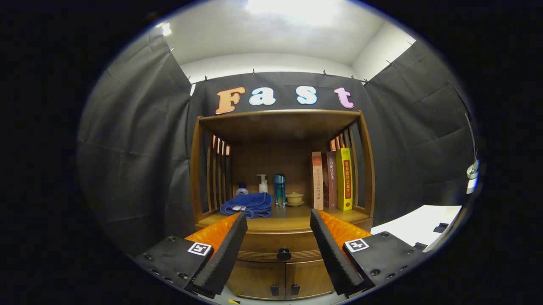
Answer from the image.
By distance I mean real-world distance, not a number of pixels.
Prompt: distance from the spot at (178, 116) to the spot at (291, 104)?
Response: 1.125 metres or so.

Prompt: Would the shut drawer located at (283, 245) be more than 0.8 metres from the camera in this shot? Write 1 for yes and 0 for no.
Response: 0

Prompt: Of the spot at (187, 80) and the blue towel located at (248, 205), which lies nearer to the camera?
Response: the blue towel located at (248, 205)

Prompt: quick q: the spot at (193, 114) under 0.54 metres from the cam? Write 1 for yes and 0 for no.
Response: 0

Prompt: Which is nearest the camera out of the spot at (191, 197) and the spot at (203, 239)?
Response: Looks like the spot at (203, 239).

